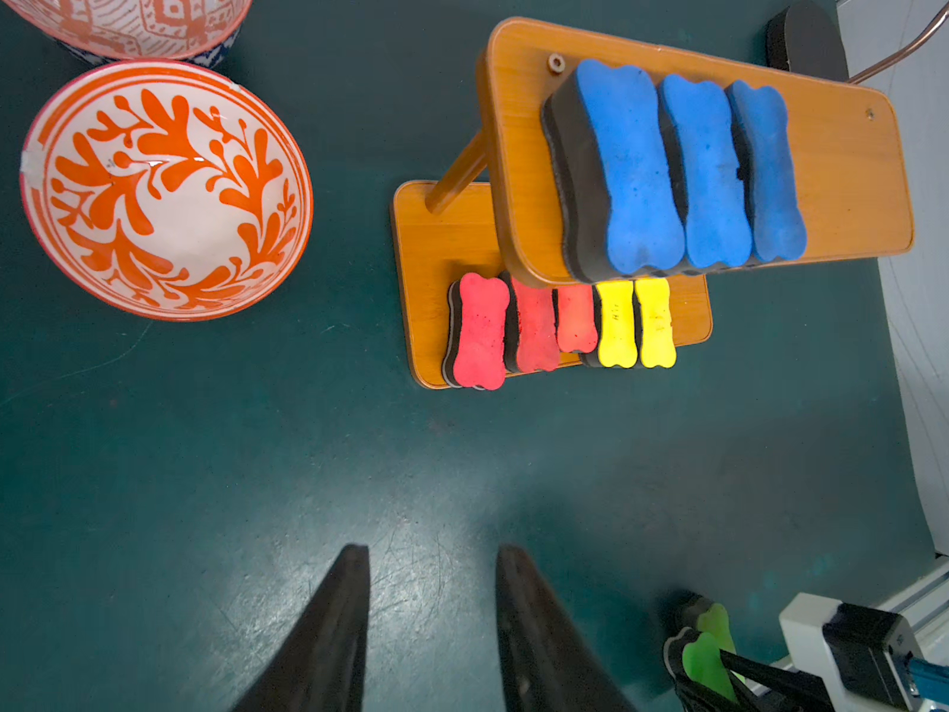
| the orange-patterned bowl at (x=165, y=179) offset from gripper (L/R) | Left by 0.14m. |
| the orange-patterned bowl at (x=165, y=179) approach-axis distance ahead of gripper | 0.17m. |
| the orange-patterned bowl at (x=165, y=179) height off gripper centerline, wrist view | Up by 0.07m. |
